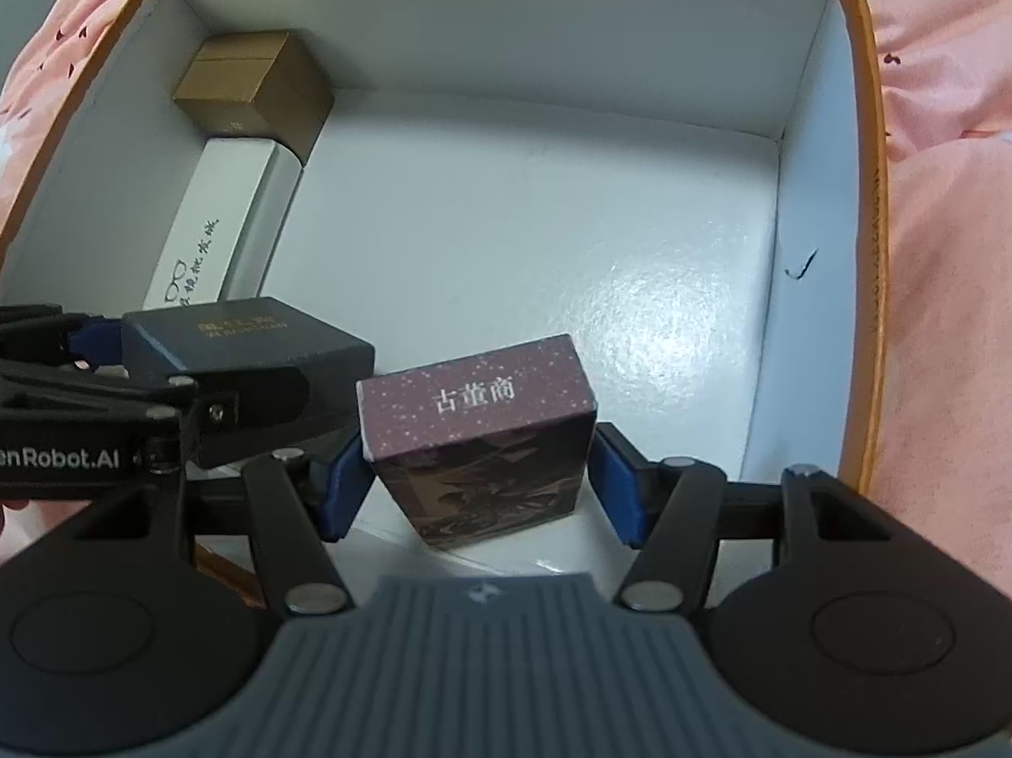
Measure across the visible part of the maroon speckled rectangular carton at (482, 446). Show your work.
True span ≈ 5.0 cm
Opposite edges: (374, 471), (594, 422)
Span in pixels = sqrt((594 - 374)^2 + (471 - 422)^2) = 225 px
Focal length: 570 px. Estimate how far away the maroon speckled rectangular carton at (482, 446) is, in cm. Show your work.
Distance = focal length * true span / span in pixels = 570 * 5.0 / 225 = 12.7 cm
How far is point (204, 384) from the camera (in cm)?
14.3
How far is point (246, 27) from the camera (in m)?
0.247
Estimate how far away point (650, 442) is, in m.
0.210
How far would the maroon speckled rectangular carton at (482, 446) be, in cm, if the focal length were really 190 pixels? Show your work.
Distance = focal length * true span / span in pixels = 190 * 5.0 / 225 = 4.2 cm
